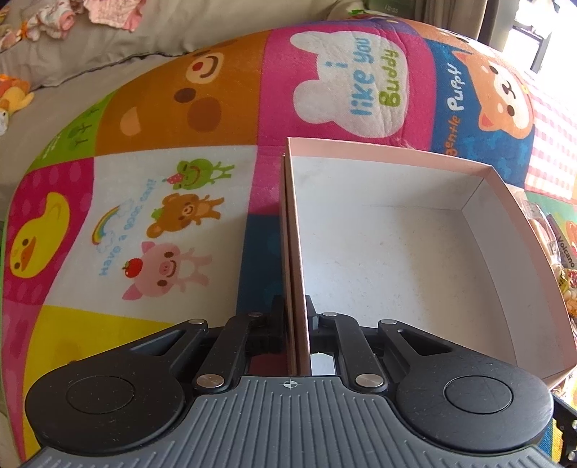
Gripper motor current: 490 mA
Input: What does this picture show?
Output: A black gripper is in front of an open, pale pink-edged box with a white inside, on a colorful surface printed with cartoon animals.
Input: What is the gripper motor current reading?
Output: 490 mA
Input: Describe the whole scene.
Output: An open box with a pale pink rim and a plain white interior sits on a bright sheet covered in cartoon animals, including a pig and a yellow duck. A black two-part gripper reaches in from the bottom of the view. Beige fabric lies at the top left, and some colorful items are partly visible at the right edge.
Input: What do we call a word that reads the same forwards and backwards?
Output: It is called a palindrome.
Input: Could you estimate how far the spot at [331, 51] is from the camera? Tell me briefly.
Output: The camera is 242 millimeters from the spot at [331, 51].
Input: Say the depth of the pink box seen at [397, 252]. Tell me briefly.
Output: Its depth is about 193 millimeters.
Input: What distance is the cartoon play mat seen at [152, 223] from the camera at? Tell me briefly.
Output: About 217 millimeters from the camera.
